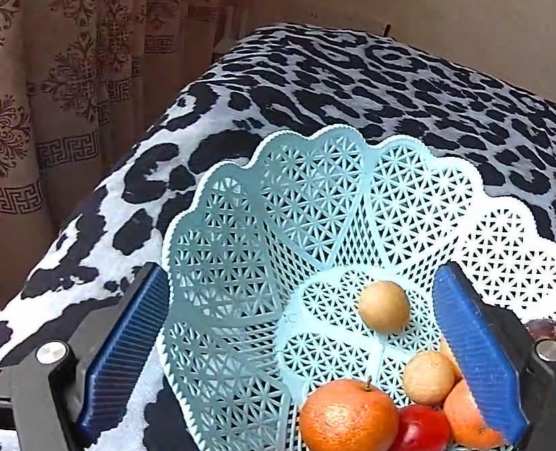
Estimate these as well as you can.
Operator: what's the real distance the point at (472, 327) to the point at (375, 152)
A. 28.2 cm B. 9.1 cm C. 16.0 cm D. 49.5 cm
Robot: C
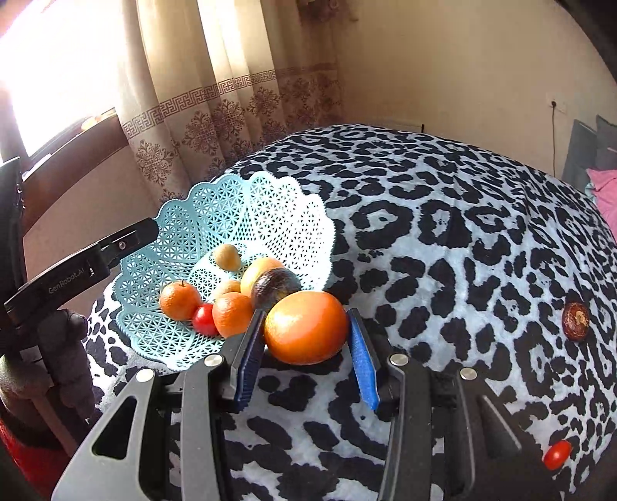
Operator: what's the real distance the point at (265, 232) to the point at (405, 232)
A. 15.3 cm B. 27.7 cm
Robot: A
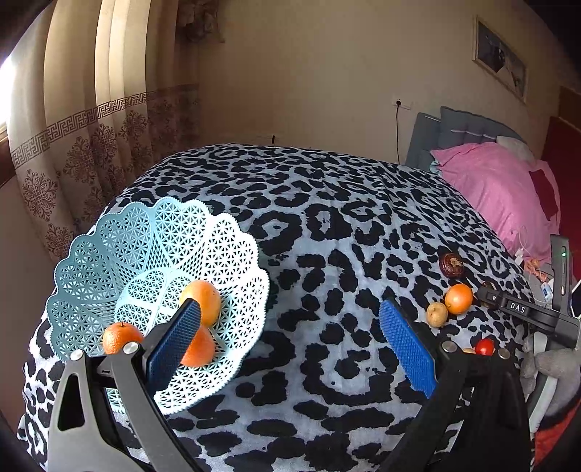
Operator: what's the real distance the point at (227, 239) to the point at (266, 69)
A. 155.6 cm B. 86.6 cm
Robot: A
